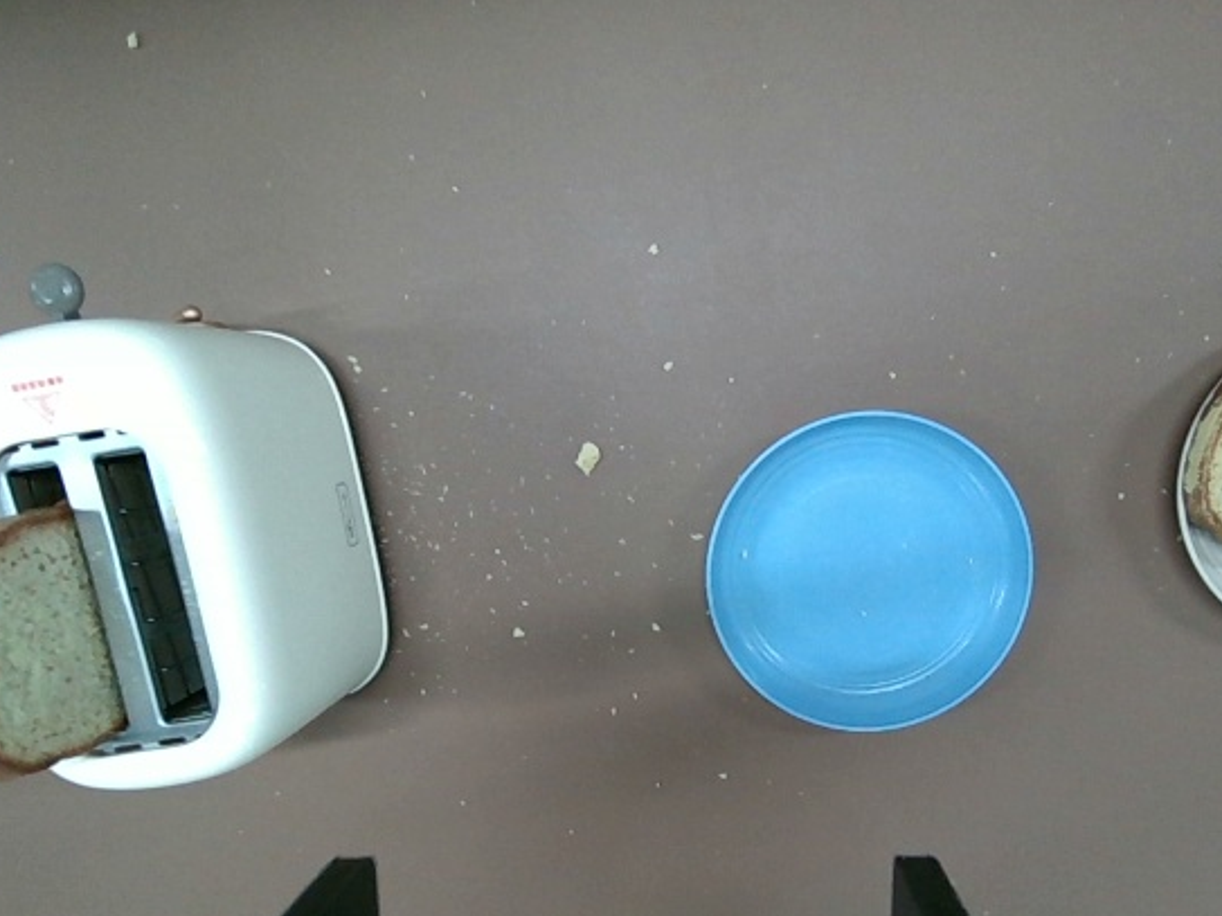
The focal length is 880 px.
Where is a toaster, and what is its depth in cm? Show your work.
Position in the image: (199, 451)
Edges: (123, 320), (223, 771)
Size in the image = √((223 - 123)² + (771 - 320)²) = 462 px
Physical size ≈ 21.2 cm
Distance from the camera = focal length × physical size / size in the image = 880 × 21.2 / 462 = 40.4 cm
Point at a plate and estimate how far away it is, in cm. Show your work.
Position in the image: (869, 557)
Edges: (707, 571), (1031, 571)
Size in the image = 1031 - 707 = 324 px
Physical size ≈ 19.8 cm
Distance from the camera = focal length × physical size / size in the image = 880 × 19.8 / 324 = 53.8 cm
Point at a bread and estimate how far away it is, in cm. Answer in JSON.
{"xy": [43, 694], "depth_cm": 37.4}
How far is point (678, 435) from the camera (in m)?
0.542
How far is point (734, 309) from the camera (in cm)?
52.9
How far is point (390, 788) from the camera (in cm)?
58.2
